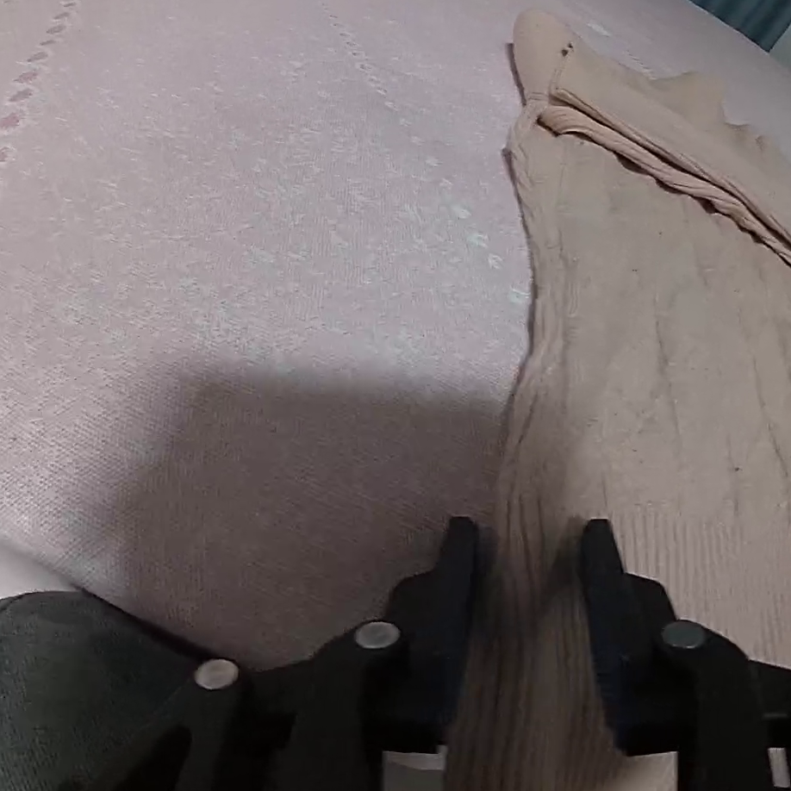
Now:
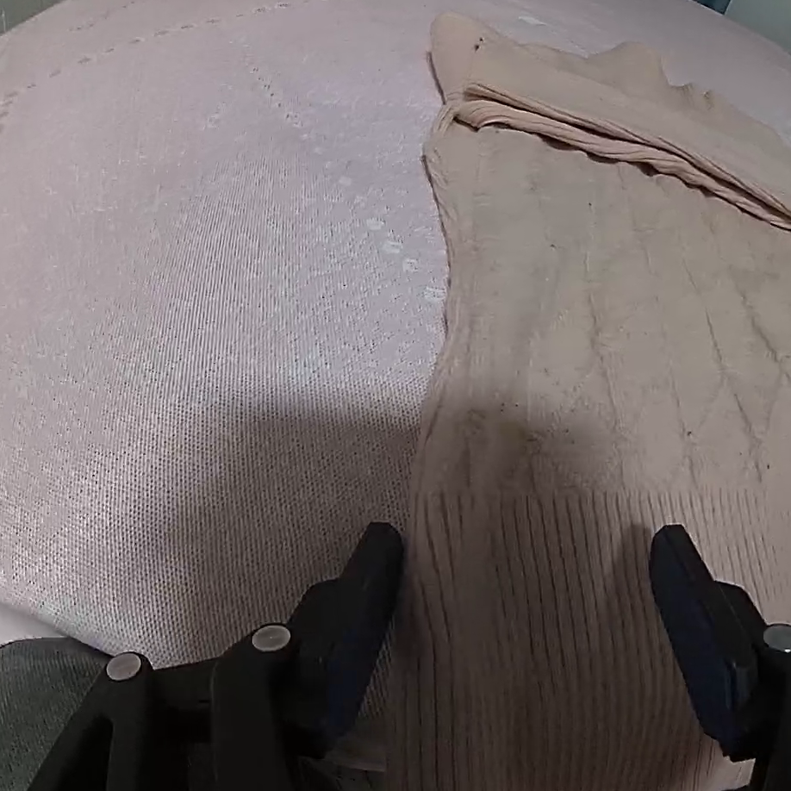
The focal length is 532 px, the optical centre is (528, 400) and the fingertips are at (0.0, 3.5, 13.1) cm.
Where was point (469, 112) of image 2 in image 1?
[553, 116]
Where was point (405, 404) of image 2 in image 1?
[489, 402]
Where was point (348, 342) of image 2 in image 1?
[436, 329]
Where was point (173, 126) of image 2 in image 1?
[252, 65]
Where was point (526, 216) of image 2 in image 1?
[607, 235]
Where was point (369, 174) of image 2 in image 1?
[453, 159]
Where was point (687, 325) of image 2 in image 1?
[738, 366]
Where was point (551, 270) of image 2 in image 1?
[629, 293]
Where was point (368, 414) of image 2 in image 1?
[453, 406]
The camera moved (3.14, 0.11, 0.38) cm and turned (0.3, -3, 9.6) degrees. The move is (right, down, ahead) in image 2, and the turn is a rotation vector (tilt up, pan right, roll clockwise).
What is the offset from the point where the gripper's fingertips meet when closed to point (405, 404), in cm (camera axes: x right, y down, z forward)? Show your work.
In image 1: (489, 402)
Lens distortion: small
Corrected for the turn = (489, 402) rotated by (-0.3, 3, -9.6) degrees = (518, 409)
Disparity in x = 518 - 405 = 113 px
Pixels from centre = 518 - 528 = -10 px
Depth = (focal length * move right - pixels from centre * move ahead) / disparity = (532 * 3.14 - (-10) * 0.38) / 113 = (1670.48 - (-3.8)) / 113 = 1674.28 / 113 = 14.8 cm
Right of the camera = (x - centre x) * depth / focal length = (405 - 528) * 14.8 / 532 = -3.4 cm
Down from the camera = (y - centre y) * depth / focal length = (404 - 400) * 14.8 / 532 = 0.1 cm
Offset = (right, down, depth) - fingertips = (-3.4, 0.1, 14.8) - (0.0, 3.5, 13.1) = (-3.4, -3.4, 1.7) cm
Would closing now pinch that exact spot? no
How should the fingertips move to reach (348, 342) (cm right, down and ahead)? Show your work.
In image 1: (436, 329)
Lens distortion: small
Corrected for the turn = (436, 329) rotated by (-0.3, 3, -9.6) degrees = (454, 346)
Disparity in x = 454 - 348 = 106 px
Pixels from centre = 454 - 528 = -74 px
Depth = (focal length * move right - pixels from centre * move ahead) / disparity = (532 * 3.14 - (-74) * 0.38) / 106 = (1670.48 - (-28.12)) / 106 = 1698.6 / 106 = 16.0 cm
Right of the camera ~ -5.7 cm
Down from the camera ~ -1.8 cm
Offset = (right, down, depth) - fingertips = (-5.7, -1.8, 16.0) - (0.0, 3.5, 13.1) = (-5.7, -5.3, 2.9) cm
Would closing now pinch that exact spot? no
